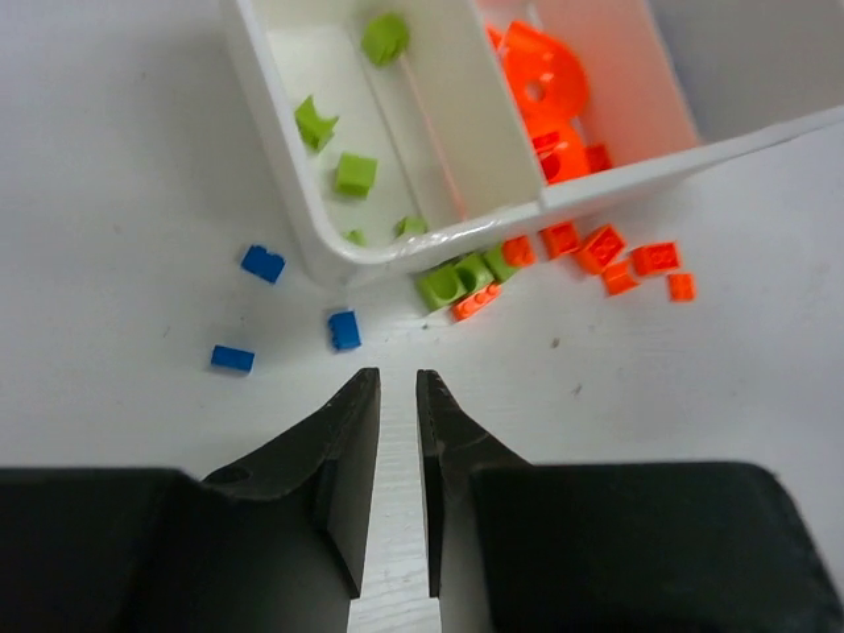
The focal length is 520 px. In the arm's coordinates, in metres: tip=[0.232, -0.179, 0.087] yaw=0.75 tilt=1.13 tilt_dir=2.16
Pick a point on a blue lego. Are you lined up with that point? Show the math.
Blue lego: at (265, 264)
Spot straight below the gripper: (348, 398)
Offset right in the picture ≈ -0.038 m
Offset up in the picture ≈ 0.055 m
Picture right, in the arm's axes = (cos(yaw), sin(yaw)) = (cos(0.75), sin(0.75)) = (0.732, 0.682)
Picture up, in the arm's axes = (-sin(yaw), cos(yaw)) = (-0.682, 0.732)
Move = offset right * picture right + offset up * picture up = -0.038 * (0.732, 0.682) + 0.055 * (-0.682, 0.732) = (-0.065, 0.014) m
Goal = tip + move = (0.232, -0.179) + (-0.065, 0.014) = (0.167, -0.165) m
Length of the move = sqrt((-0.065)^2 + 0.014^2) = 0.066 m
Lined up (within 0.02 m)? 0.066 >= 0.02, so no
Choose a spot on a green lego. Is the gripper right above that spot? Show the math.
Green lego: at (385, 40)
Spot straight below the gripper: (348, 398)
Offset right in the picture ≈ 0.008 m
Offset up in the picture ≈ 0.165 m
Picture right, in the arm's axes = (cos(yaw), sin(yaw)) = (cos(0.75), sin(0.75)) = (0.732, 0.682)
Picture up, in the arm's axes = (-sin(yaw), cos(yaw)) = (-0.682, 0.732)
Move = offset right * picture right + offset up * picture up = 0.008 * (0.732, 0.682) + 0.165 * (-0.682, 0.732) = (-0.107, 0.126) m
Goal = tip + move = (0.232, -0.179) + (-0.107, 0.126) = (0.125, -0.053) m
Length of the move = sqrt((-0.107)^2 + 0.126^2) = 0.165 m
Lined up (within 0.02 m)? 0.165 >= 0.02, so no
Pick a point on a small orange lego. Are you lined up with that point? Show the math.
Small orange lego: at (604, 244)
Spot straight below the gripper: (348, 398)
Offset right in the picture ≈ 0.129 m
Offset up in the picture ≈ 0.081 m
Picture right, in the arm's axes = (cos(yaw), sin(yaw)) = (cos(0.75), sin(0.75)) = (0.732, 0.682)
Picture up, in the arm's axes = (-sin(yaw), cos(yaw)) = (-0.682, 0.732)
Move = offset right * picture right + offset up * picture up = 0.129 * (0.732, 0.682) + 0.081 * (-0.682, 0.732) = (0.039, 0.147) m
Goal = tip + move = (0.232, -0.179) + (0.039, 0.147) = (0.271, -0.032) m
Length of the move = sqrt(0.039^2 + 0.147^2) = 0.152 m
Lined up (within 0.02 m)? 0.152 >= 0.02, so no
